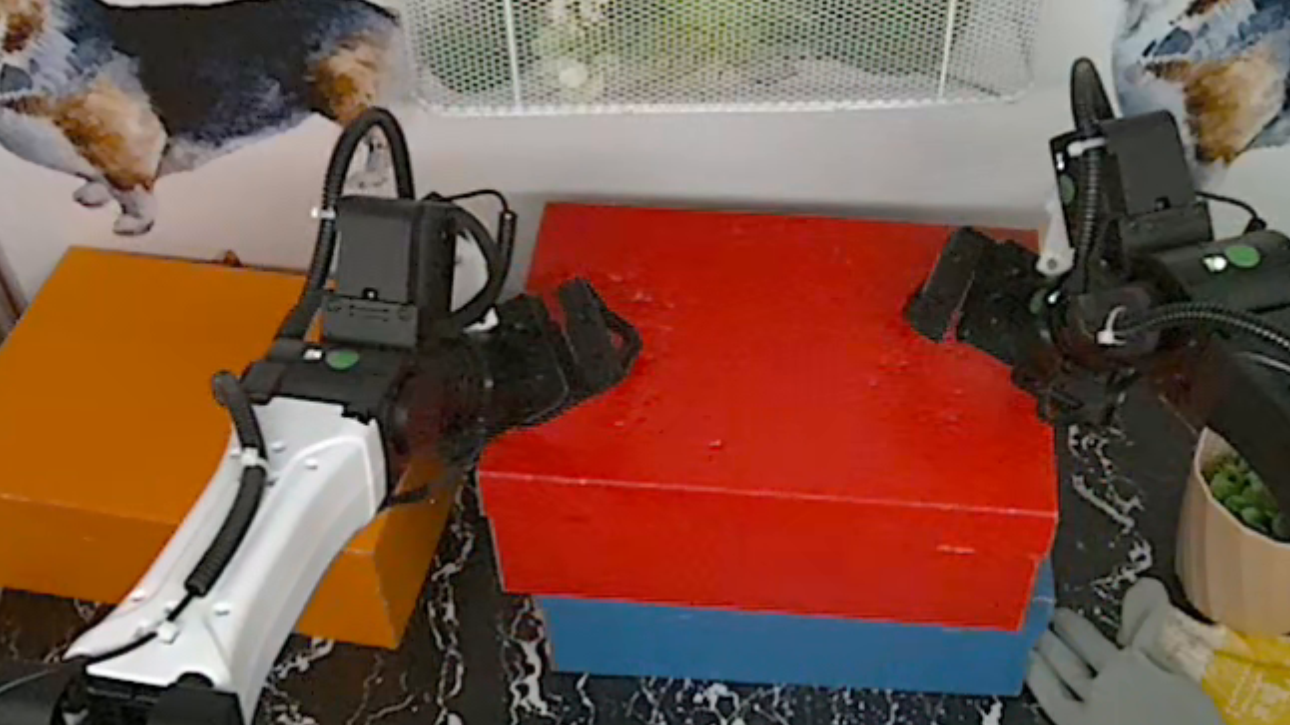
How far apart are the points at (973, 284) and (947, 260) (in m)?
0.02
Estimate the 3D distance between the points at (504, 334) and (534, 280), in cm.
14.8
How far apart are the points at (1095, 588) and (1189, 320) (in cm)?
45.8
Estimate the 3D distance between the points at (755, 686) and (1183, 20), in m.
0.56
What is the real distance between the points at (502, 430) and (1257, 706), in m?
0.55
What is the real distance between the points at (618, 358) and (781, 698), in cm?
30.7
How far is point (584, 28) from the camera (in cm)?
89.2
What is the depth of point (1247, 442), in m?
0.66
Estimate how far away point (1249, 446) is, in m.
0.66
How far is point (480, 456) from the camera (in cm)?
88.4
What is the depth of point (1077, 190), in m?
0.76
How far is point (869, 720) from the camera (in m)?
1.03
